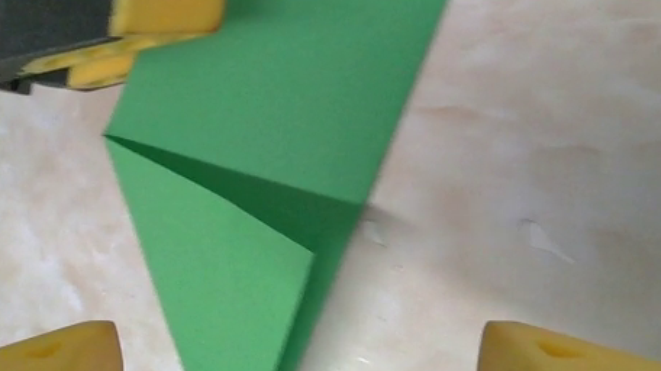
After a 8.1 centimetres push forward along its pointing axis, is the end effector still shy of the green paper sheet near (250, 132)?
yes
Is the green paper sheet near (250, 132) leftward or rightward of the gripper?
left
